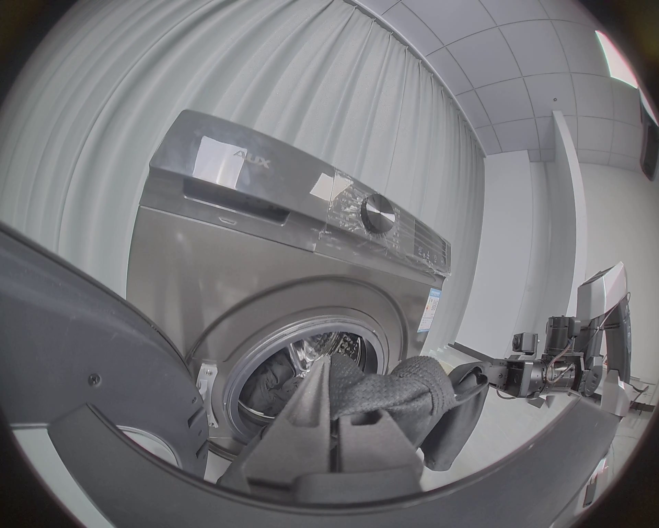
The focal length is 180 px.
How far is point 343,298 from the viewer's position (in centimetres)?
27.6

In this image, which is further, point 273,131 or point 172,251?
point 273,131

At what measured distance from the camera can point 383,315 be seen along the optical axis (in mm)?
326

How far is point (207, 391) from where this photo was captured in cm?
18.7

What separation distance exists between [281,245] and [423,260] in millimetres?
277

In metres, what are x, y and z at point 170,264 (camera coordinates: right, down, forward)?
(-0.172, 0.001, 0.153)

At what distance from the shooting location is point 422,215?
1.179 meters

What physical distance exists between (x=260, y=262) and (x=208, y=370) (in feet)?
0.548

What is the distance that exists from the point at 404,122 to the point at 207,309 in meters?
1.501

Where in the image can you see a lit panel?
(613, 58)

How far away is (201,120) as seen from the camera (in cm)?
14.1

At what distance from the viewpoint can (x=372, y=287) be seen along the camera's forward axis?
0.973 feet

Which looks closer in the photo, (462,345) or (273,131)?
(273,131)

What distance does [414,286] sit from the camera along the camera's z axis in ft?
1.136

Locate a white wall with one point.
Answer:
(508, 241)

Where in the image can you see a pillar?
(567,205)

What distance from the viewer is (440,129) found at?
1.244 metres

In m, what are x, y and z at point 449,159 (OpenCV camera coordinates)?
(1.131, -0.977, 1.339)

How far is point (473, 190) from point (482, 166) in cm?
74.4

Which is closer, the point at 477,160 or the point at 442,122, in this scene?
the point at 442,122
